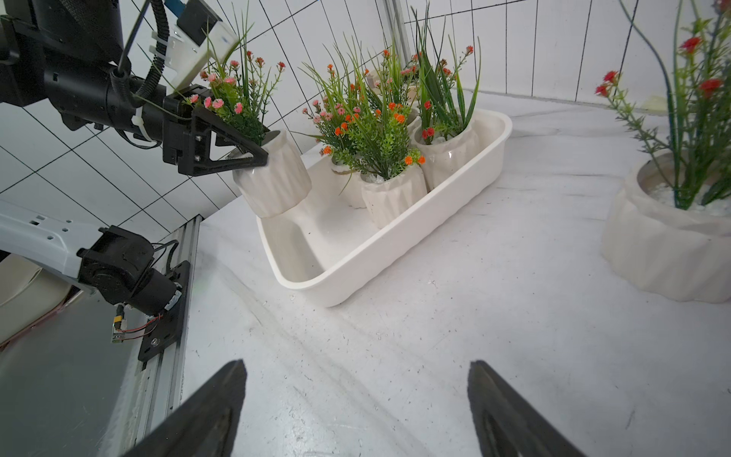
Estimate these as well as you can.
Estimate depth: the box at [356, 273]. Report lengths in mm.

Around 292mm.

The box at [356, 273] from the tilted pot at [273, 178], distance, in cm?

Around 14.8cm.

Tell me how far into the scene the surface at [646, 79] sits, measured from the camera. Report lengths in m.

Around 0.345m.

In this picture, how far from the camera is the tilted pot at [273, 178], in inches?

Around 12.3in.

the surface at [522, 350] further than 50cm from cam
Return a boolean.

False

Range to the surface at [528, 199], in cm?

Around 32.0cm.

